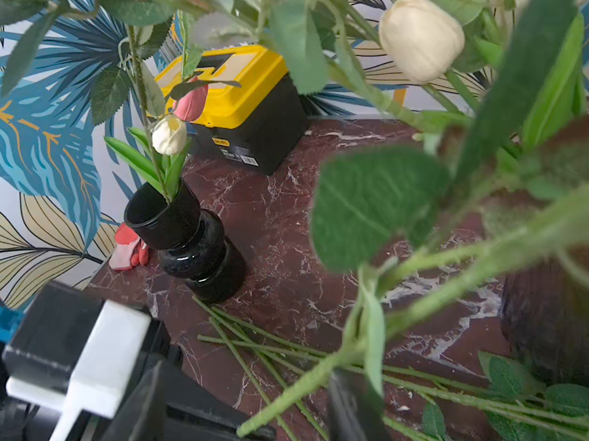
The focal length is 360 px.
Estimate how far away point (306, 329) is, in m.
0.450
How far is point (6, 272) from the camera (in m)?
0.722
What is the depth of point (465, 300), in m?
0.385
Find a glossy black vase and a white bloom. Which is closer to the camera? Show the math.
Glossy black vase: pixel (181, 229), depth: about 47.0 cm
White bloom: pixel (421, 34), depth: about 19.1 cm
Depths: 19.1 < 47.0
Answer: white bloom
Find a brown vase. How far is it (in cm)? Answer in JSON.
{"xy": [554, 334], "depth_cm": 29.3}
